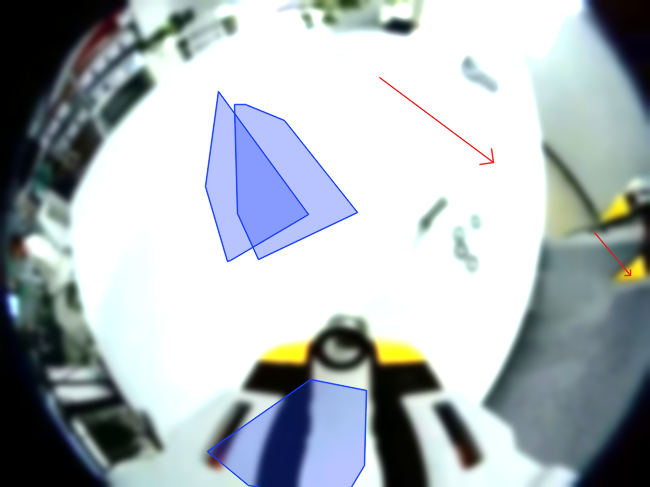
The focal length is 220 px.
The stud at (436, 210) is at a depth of 19.5 centimetres.
